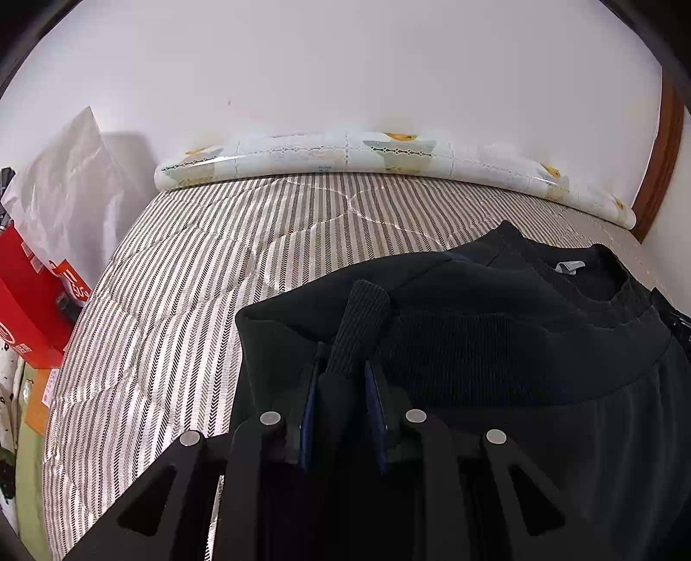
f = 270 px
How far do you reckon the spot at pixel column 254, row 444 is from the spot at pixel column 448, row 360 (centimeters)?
9.4
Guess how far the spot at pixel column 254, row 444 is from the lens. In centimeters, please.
6.3
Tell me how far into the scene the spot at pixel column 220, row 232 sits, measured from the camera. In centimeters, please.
21.1
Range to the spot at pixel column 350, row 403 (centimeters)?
10.1
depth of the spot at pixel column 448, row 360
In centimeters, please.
11.8
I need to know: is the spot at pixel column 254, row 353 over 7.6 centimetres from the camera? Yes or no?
Yes.
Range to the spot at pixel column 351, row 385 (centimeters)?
10.6
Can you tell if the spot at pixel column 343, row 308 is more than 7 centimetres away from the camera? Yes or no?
Yes.
